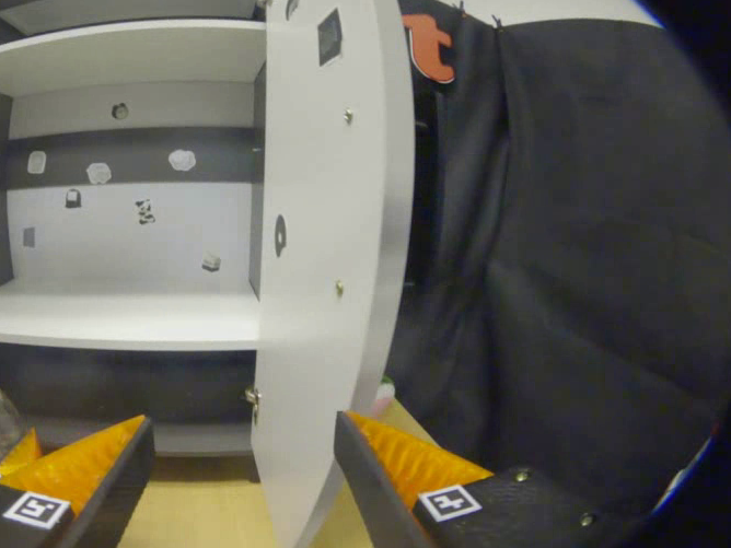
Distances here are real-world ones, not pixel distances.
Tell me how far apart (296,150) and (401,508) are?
10.58 inches

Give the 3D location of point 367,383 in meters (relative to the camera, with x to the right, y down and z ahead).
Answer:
(0.004, 0.063, 0.175)

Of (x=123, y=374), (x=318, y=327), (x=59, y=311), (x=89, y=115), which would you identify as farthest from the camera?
(x=123, y=374)

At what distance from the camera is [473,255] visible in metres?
1.04

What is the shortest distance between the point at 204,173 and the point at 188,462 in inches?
24.77

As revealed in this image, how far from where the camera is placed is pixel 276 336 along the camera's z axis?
33.4 centimetres

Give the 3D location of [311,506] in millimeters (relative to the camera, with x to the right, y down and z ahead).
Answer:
(-21, 200, 212)

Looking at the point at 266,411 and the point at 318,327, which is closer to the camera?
the point at 318,327

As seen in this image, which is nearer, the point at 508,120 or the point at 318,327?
the point at 318,327

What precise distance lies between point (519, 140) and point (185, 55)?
3.097ft

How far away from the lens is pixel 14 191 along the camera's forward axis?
392mm

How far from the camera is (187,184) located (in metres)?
0.56

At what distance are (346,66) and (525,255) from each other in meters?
0.96

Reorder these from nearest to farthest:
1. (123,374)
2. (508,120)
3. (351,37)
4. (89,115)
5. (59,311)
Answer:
(351,37), (59,311), (89,115), (123,374), (508,120)

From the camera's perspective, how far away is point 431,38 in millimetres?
783

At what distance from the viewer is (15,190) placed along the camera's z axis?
393mm

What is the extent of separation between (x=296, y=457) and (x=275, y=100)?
1.265ft

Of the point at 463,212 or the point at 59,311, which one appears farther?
the point at 463,212

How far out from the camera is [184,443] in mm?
465

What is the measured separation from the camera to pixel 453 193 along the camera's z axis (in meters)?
0.94

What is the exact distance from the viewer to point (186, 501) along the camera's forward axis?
0.41 metres

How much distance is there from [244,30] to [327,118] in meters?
0.32

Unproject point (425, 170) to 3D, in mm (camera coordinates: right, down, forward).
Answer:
(173, -300, 884)
